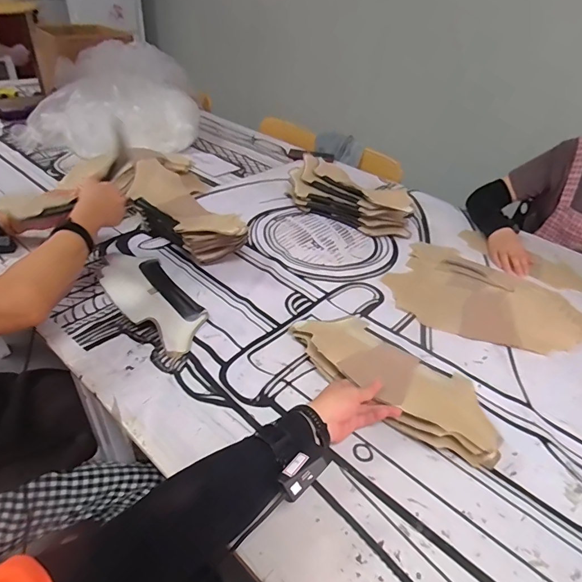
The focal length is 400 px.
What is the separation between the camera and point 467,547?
1.587 ft

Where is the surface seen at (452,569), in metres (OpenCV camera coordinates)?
(0.195, 0.336, 0.461)

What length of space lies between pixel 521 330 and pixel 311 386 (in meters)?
0.43

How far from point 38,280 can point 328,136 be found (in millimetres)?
1250

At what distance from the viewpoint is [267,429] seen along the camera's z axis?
491 mm

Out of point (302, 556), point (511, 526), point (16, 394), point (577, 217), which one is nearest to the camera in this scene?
point (302, 556)

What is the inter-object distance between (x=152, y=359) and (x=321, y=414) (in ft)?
1.04

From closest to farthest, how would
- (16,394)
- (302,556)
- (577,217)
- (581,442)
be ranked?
(302,556)
(581,442)
(16,394)
(577,217)

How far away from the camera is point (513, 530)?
50.6 centimetres

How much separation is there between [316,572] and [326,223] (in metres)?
0.85

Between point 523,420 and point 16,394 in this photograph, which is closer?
point 523,420

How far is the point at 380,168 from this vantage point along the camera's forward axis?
155.8cm

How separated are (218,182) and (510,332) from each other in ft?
3.02

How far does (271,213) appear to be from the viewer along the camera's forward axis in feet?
3.76

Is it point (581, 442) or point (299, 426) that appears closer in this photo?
point (299, 426)

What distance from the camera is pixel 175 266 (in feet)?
2.94

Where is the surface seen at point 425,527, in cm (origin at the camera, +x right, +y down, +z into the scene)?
(17.3, 30.5, 49.5)

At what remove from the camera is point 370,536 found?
47.5 cm

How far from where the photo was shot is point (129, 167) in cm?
104.0

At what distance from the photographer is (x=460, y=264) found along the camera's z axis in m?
0.94

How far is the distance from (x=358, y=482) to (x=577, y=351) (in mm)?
533

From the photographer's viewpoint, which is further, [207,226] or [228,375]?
[207,226]

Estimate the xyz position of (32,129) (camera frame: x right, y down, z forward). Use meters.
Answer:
(-0.989, -0.615, 1.529)
